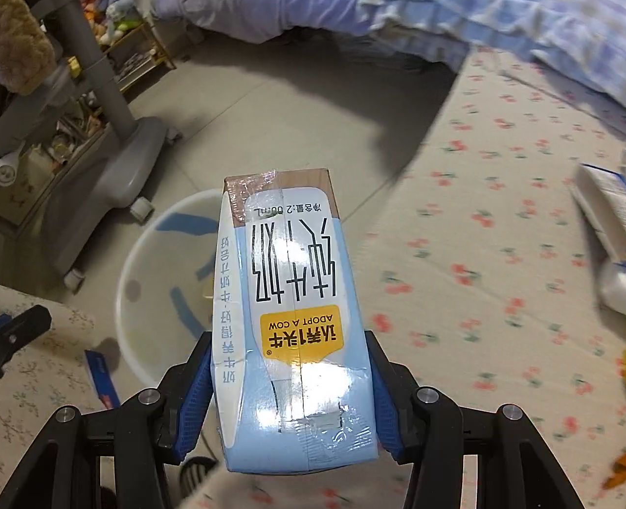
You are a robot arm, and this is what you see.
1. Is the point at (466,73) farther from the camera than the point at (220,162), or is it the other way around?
the point at (220,162)
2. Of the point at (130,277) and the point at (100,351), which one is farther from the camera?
the point at (100,351)
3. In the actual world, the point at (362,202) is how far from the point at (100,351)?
70.8 centimeters
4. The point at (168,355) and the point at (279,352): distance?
22.1 centimeters
